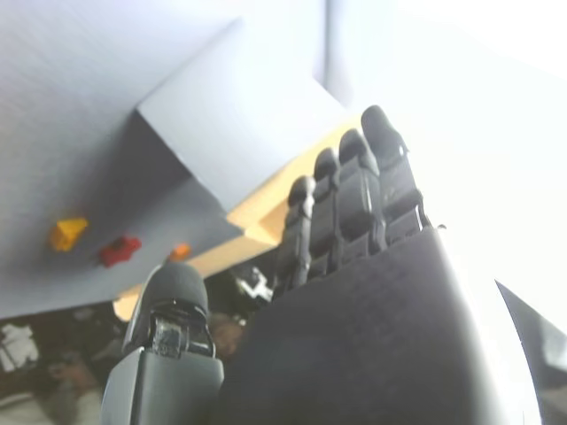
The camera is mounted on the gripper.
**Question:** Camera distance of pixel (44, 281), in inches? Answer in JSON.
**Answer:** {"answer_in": 15.7}

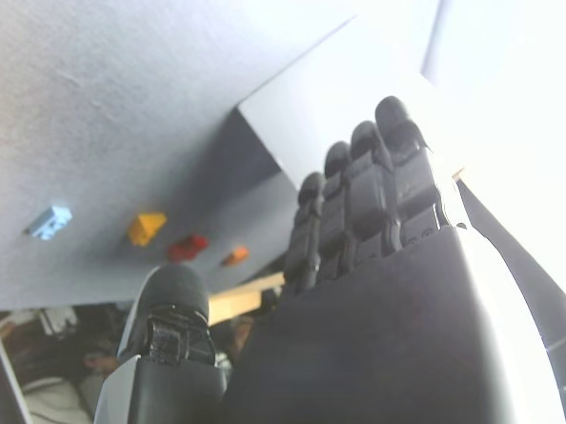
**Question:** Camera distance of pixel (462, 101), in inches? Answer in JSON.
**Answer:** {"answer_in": 17.0}

